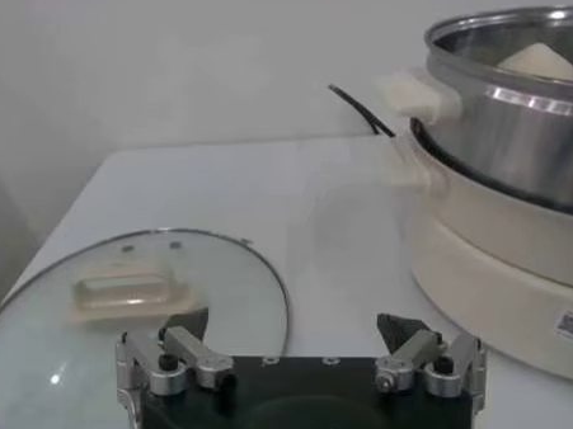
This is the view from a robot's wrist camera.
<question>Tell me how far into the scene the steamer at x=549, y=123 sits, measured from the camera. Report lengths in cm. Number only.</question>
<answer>24.1</answer>
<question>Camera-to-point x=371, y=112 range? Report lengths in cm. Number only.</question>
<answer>69.3</answer>
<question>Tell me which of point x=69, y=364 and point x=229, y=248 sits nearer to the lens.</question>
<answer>point x=69, y=364</answer>
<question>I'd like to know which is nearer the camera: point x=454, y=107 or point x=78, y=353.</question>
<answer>point x=454, y=107</answer>
